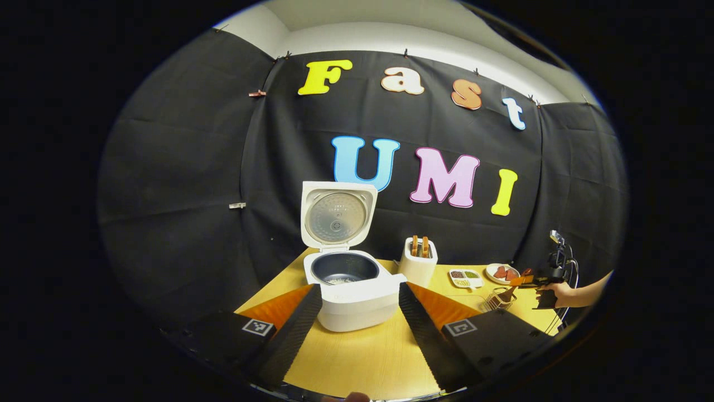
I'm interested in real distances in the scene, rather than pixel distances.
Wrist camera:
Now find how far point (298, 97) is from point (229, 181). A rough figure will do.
Close to 65 centimetres.

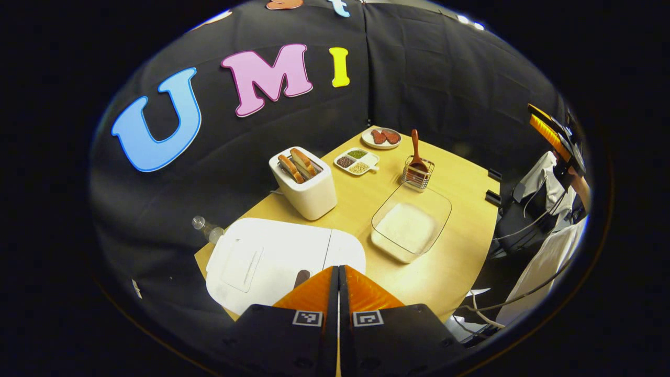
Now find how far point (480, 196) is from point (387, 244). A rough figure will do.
Close to 48 centimetres.

